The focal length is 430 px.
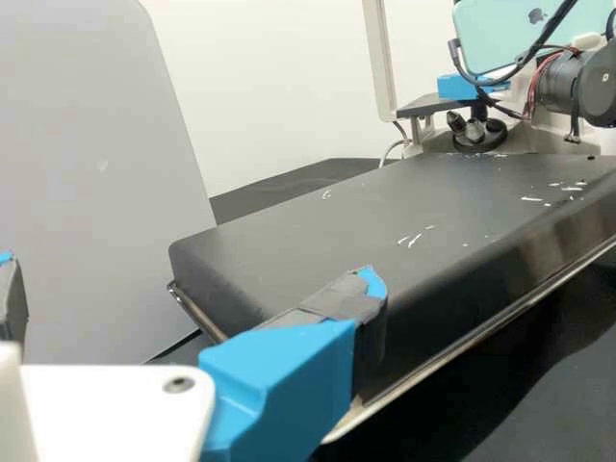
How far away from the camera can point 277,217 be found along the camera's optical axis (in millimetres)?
425

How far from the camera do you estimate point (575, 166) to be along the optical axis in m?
0.390

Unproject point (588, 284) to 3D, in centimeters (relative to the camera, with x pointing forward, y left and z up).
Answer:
(40.6, -26.3, -4.8)

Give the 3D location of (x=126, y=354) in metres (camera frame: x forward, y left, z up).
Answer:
(0.436, 0.180, -0.122)

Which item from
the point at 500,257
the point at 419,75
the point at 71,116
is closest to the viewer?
the point at 500,257

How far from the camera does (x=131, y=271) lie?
426 millimetres

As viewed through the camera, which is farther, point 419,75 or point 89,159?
point 419,75

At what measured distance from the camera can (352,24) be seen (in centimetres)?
112.2

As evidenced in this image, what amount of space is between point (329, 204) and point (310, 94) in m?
0.895

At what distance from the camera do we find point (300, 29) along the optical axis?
1.194 metres

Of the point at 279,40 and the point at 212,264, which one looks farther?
the point at 279,40

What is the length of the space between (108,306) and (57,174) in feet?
0.426

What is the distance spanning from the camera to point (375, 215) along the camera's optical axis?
1.222ft

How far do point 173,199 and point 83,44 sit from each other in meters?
0.155

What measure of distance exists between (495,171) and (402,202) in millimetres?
107

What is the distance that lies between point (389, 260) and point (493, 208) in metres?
0.108

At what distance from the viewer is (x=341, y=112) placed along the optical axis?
1.235 meters

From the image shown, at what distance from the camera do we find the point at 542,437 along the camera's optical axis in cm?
26.8

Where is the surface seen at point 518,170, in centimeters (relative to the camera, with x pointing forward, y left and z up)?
(41.0, -20.0, 5.8)

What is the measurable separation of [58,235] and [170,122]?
0.149 m

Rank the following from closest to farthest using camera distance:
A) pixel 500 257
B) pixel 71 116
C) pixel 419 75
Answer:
pixel 500 257, pixel 71 116, pixel 419 75

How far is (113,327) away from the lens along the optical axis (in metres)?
0.422

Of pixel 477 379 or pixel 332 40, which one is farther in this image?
pixel 332 40
